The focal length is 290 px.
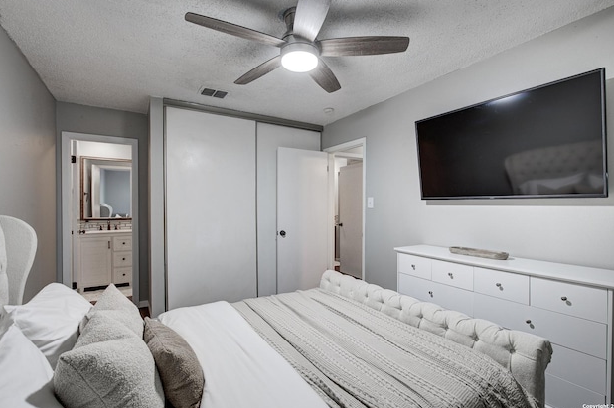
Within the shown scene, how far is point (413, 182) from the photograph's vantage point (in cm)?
296

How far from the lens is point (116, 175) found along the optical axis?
192 inches

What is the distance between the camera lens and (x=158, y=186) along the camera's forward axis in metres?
3.16

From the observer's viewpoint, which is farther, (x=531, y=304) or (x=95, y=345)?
(x=531, y=304)

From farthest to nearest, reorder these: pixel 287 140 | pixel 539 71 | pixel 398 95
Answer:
pixel 287 140 → pixel 398 95 → pixel 539 71

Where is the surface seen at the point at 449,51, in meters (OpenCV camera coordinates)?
(1.11, -1.19, 2.25)

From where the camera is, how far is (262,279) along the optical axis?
3.78 meters

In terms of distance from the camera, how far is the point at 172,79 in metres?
2.73

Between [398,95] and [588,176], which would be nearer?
[588,176]

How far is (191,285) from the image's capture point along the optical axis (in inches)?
130

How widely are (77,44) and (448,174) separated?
311cm

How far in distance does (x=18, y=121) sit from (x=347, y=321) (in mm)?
2740

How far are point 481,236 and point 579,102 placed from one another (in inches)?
44.0

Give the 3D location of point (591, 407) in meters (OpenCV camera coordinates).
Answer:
(1.51, 1.08, 1.53)

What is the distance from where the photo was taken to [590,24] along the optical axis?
1.84 meters

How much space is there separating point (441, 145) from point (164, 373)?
2576mm

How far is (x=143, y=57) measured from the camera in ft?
7.61

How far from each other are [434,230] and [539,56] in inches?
61.0

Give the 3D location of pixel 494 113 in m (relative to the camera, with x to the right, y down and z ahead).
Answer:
(1.41, -0.68, 2.18)

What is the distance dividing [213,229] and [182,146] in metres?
1.02

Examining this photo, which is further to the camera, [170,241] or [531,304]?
[170,241]

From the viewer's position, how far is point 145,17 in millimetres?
1836

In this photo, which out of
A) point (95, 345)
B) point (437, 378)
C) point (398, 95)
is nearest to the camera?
point (95, 345)
